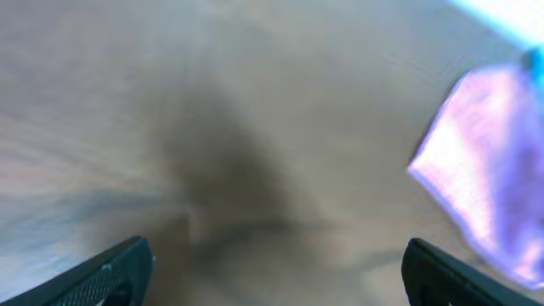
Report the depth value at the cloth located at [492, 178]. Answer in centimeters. 33.7 centimeters
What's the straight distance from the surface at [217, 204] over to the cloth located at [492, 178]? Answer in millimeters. 344 millimeters
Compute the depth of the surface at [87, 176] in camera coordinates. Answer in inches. 6.3 inches
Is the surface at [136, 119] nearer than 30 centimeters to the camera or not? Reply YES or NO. YES
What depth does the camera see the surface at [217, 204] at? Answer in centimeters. 18.5 centimeters
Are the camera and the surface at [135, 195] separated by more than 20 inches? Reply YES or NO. NO
